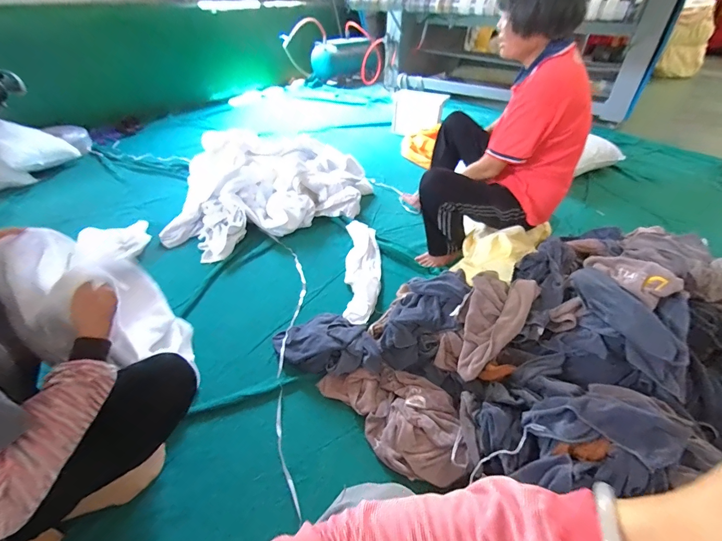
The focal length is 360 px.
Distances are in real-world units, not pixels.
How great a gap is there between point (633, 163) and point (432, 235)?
5.426ft

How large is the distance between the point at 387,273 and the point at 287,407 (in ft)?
2.01

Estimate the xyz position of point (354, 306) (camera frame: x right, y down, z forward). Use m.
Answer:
(-0.022, 0.120, 1.176)

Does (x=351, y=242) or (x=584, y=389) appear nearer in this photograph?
(x=584, y=389)

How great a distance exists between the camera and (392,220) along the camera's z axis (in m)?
1.65

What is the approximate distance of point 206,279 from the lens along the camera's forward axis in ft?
4.28

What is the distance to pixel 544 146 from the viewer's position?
1053 mm

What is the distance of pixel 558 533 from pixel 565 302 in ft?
2.59

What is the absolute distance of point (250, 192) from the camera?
162.0 centimetres

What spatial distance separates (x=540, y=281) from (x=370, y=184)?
1.09 meters

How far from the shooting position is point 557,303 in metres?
0.90

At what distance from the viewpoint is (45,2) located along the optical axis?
1.86 metres

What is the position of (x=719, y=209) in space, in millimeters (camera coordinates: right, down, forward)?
(1733, -296, 1721)

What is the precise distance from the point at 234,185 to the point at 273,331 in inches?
31.68

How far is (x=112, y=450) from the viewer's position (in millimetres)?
598

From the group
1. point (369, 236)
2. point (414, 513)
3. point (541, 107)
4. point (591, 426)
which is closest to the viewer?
point (414, 513)

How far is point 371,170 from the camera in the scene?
203.9 centimetres

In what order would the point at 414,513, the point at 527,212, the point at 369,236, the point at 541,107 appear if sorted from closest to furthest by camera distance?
the point at 414,513 < the point at 541,107 < the point at 527,212 < the point at 369,236

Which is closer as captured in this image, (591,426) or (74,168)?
(591,426)

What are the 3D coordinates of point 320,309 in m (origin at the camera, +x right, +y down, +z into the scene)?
(-0.136, 0.132, 1.195)

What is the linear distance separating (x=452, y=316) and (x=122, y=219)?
1.55 metres

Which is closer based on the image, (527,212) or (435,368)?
(435,368)

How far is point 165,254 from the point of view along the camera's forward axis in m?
1.45
